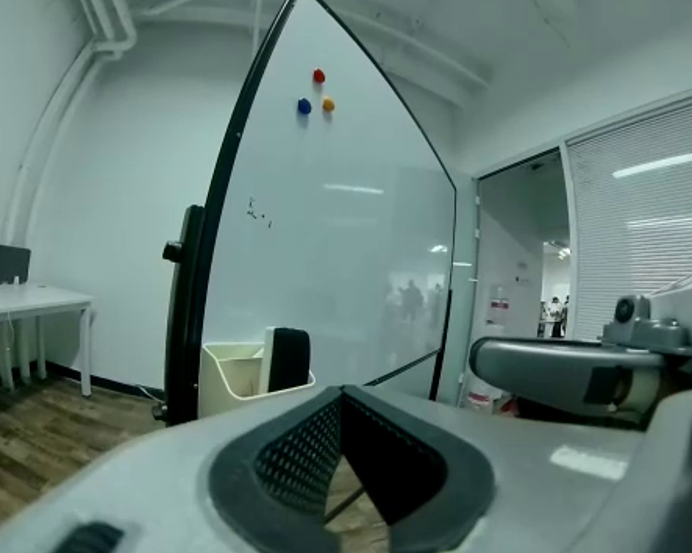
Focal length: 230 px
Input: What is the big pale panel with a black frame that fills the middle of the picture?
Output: It is a whiteboard.
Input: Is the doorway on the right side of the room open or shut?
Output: Open
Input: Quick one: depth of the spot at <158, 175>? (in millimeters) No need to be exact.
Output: 1318
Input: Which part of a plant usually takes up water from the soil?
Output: The roots
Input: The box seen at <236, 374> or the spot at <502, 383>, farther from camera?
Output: box seen at <236, 374>
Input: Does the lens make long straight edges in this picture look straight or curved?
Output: Curved
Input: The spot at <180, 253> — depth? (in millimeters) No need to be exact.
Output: 229
